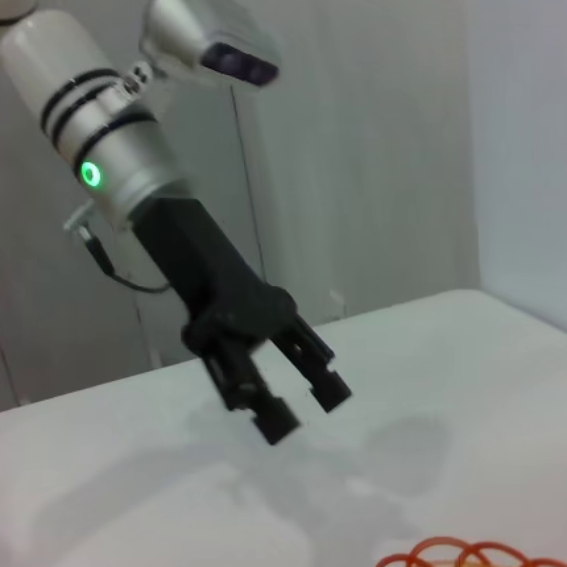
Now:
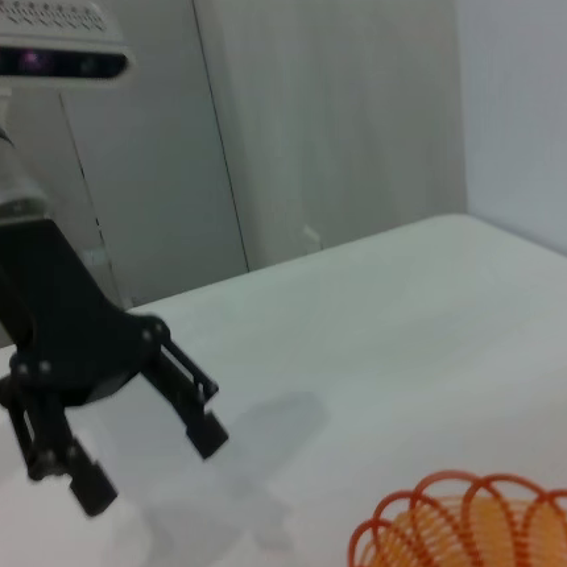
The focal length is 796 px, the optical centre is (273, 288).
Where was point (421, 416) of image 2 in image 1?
[426, 483]
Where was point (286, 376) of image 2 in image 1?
[302, 440]
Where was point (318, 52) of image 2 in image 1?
[346, 129]
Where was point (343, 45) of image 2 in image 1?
[370, 124]
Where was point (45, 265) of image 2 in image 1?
moved
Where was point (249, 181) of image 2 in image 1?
[278, 245]
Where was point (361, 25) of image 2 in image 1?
[387, 107]
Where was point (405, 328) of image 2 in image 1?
[416, 399]
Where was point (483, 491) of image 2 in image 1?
[474, 555]
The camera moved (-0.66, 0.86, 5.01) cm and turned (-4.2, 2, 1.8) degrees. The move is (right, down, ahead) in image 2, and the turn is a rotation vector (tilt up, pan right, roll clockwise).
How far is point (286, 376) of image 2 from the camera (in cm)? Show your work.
Match in image 1: (302, 440)
Lens distortion: small
Without the rotation = (302, 440) rotated by (4.2, -2, -1.8) degrees = (278, 380)
Parallax in x = 278 - 286 = -8 px, too small to triangulate
Depth by eye ≈ 60.5 cm
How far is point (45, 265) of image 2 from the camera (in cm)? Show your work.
Match in image 1: it moved, so can't triangulate
Depth by eye ≈ 39.1 cm
